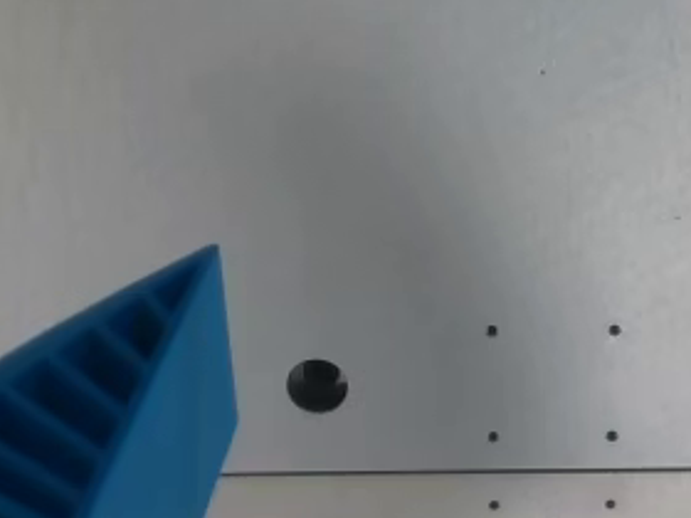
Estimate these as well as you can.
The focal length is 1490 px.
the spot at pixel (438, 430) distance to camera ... 45 cm.
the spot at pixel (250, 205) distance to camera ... 43 cm.
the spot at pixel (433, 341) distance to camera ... 44 cm.
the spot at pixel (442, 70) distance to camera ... 40 cm.
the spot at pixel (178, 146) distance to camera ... 42 cm.
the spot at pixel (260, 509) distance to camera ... 47 cm.
